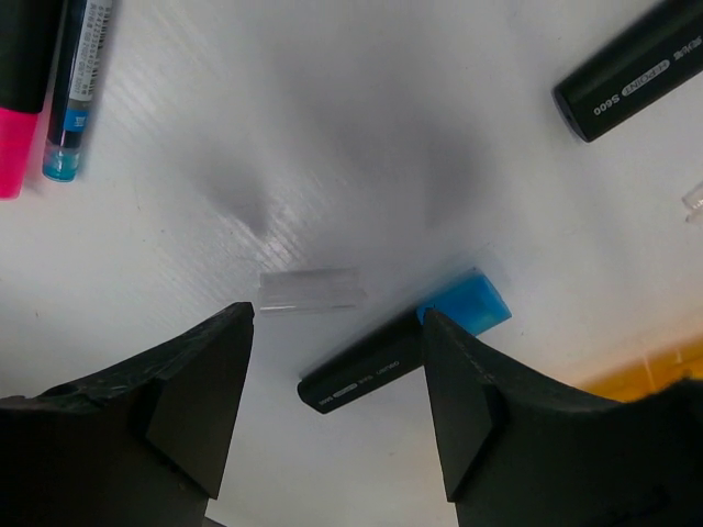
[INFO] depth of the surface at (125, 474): 69 mm
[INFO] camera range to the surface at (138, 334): 191 mm
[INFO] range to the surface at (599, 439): 46 mm
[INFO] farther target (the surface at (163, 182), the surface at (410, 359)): the surface at (410, 359)
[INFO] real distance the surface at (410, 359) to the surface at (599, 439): 148 mm
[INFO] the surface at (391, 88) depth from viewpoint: 139 mm
